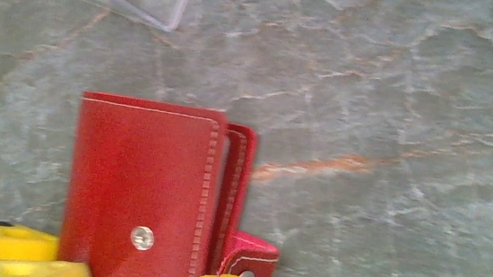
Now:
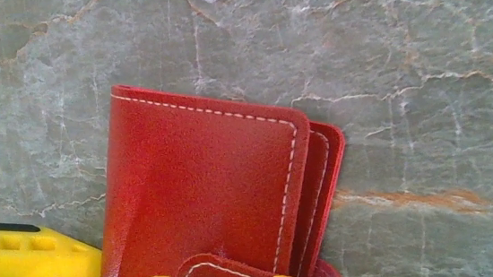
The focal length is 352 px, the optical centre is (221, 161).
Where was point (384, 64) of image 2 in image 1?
[293, 70]
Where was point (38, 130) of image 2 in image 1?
[19, 142]
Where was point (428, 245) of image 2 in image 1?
[335, 199]
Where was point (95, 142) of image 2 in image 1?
[72, 147]
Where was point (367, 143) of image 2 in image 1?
[286, 127]
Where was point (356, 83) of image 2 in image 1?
[275, 84]
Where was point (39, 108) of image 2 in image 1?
[22, 123]
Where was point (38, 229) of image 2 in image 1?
[13, 225]
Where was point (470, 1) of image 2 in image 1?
[343, 26]
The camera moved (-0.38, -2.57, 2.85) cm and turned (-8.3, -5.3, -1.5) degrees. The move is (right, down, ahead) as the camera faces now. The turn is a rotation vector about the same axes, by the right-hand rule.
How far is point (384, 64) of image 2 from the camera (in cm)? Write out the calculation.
Match in image 1: (293, 70)
Lens distortion: small
With the camera's turn undone = (293, 70) rotated by (8.3, 5.3, 1.5) degrees = (336, 13)
Disparity in y = 13 - 64 = -51 px
Pixels from centre = 13 - 161 = -148 px
Depth = (focal length × move down - pixels from centre × move ahead) / disparity = (352 × (-2.57) - (-148) × 2.85) / (-51) = (-904.64 - (-421.8)) / (-51) = -482.84 / (-51) = 9.5 cm
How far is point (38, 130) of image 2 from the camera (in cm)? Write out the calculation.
Match in image 1: (19, 142)
Lens distortion: small
With the camera's turn undone = (19, 142) rotated by (8.3, 5.3, 1.5) degrees = (58, 87)
Disparity in y = 87 - 130 = -43 px
Pixels from centre = 87 - 161 = -74 px
Depth = (focal length × move down - pixels from centre × move ahead) / disparity = (352 × (-2.57) - (-74) × 2.85) / (-43) = (-904.64 - (-210.9)) / (-43) = -693.74 / (-43) = 16.1 cm
